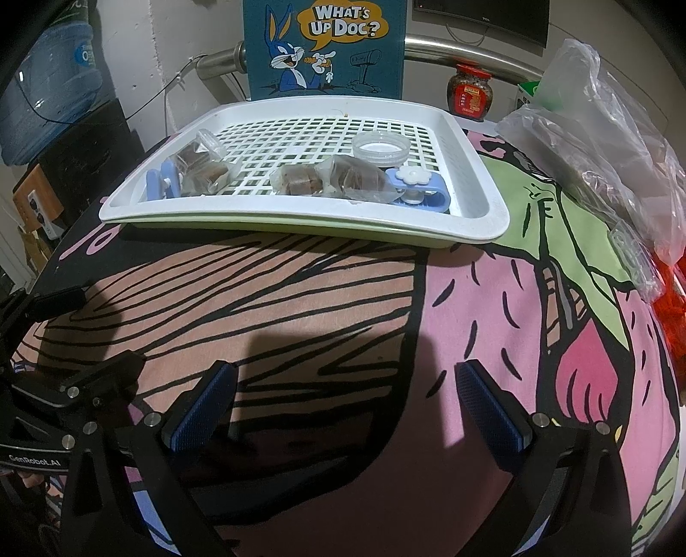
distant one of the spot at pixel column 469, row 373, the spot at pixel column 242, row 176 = the spot at pixel column 242, row 176
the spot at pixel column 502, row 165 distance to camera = 0.24 m
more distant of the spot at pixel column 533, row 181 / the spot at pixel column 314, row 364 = the spot at pixel column 533, row 181
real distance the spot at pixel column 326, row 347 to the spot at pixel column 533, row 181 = 0.28 m
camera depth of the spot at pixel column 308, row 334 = 0.12 m
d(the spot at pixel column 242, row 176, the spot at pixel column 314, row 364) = 0.16 m
